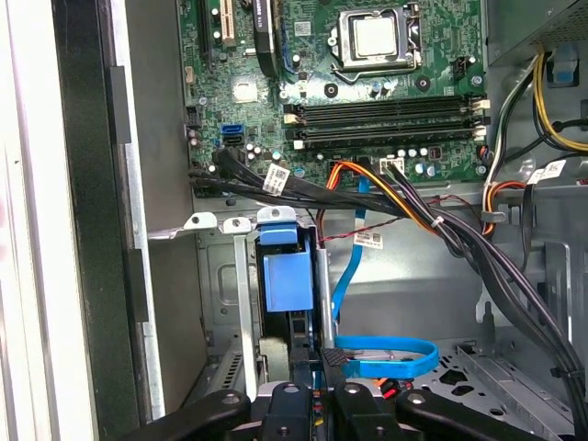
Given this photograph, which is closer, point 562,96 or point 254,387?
point 254,387

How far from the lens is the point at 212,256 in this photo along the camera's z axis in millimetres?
324

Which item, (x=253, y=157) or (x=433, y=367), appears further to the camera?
(x=253, y=157)

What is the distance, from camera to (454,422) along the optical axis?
0.096 meters

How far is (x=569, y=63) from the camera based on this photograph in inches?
11.89

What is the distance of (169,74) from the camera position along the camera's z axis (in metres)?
0.264

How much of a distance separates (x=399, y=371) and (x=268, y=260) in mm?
77

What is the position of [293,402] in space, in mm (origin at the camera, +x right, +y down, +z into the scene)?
(0, 51, 105)

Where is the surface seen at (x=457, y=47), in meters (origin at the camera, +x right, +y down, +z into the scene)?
(0.135, -0.147, 0.296)

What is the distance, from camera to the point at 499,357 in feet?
1.001

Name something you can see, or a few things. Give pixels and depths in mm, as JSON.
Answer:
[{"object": "blue plastic carrier", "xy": [282, 282], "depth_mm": 167}]

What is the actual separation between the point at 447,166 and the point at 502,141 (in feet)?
0.159

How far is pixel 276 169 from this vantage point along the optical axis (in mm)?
231

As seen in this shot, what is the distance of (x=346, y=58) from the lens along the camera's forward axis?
293mm

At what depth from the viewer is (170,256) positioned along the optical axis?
245mm

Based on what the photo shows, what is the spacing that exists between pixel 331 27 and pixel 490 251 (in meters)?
0.213

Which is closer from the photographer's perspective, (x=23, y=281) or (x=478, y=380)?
(x=478, y=380)

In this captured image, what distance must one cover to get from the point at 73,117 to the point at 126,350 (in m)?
0.099
